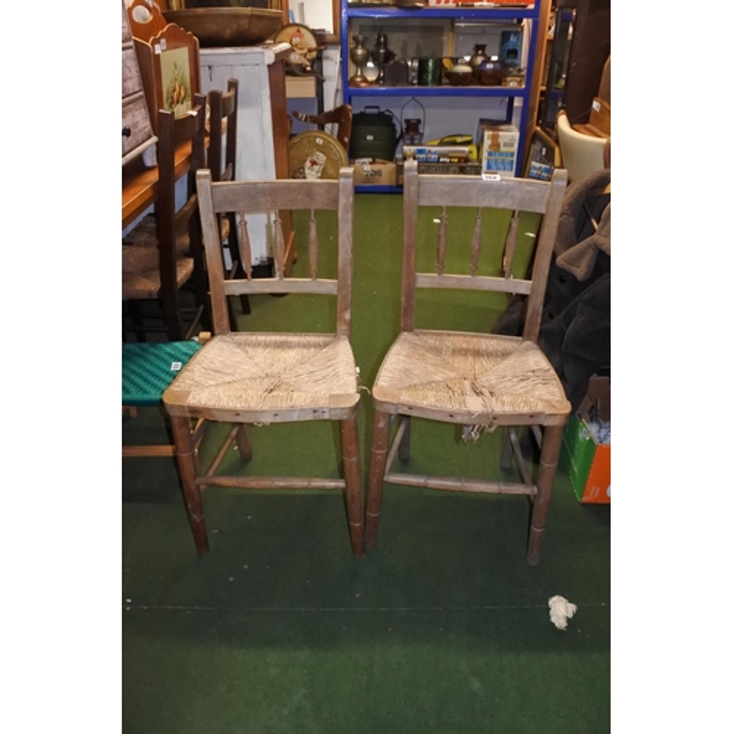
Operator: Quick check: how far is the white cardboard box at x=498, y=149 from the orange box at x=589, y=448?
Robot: 200.2 centimeters
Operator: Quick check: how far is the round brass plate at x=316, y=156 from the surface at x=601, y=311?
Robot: 161.9 centimeters
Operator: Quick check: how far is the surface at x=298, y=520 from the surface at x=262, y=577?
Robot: 16.7 centimeters
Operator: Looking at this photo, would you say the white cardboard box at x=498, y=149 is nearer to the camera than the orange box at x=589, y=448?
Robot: no
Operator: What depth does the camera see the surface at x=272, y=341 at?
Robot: 202.2 centimeters
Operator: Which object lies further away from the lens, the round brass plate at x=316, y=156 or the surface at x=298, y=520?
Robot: the round brass plate at x=316, y=156
